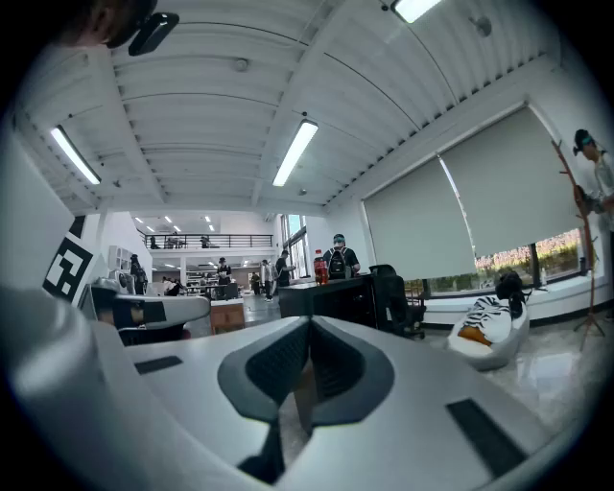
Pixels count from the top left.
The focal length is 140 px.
(1) Say whether the surface at column 375, row 253 is located less than 500 centimeters from the camera that shot this.
(A) Yes
(B) No
Solution: (A) Yes
(2) What's the depth of the surface at column 387, row 121 in this frame?
(A) 303 centimeters
(B) 149 centimeters
(C) 1259 centimeters
(D) 617 centimeters
Solution: (B) 149 centimeters
(3) What's the spatial distance between the surface at column 422, row 276 and the surface at column 285, row 121?
(A) 83 centimeters
(B) 303 centimeters
(C) 159 centimeters
Solution: (B) 303 centimeters
(4) Depth reading at the surface at column 356, row 131?
(A) 36 centimeters
(B) 168 centimeters
(C) 78 centimeters
(D) 364 centimeters
Solution: (B) 168 centimeters
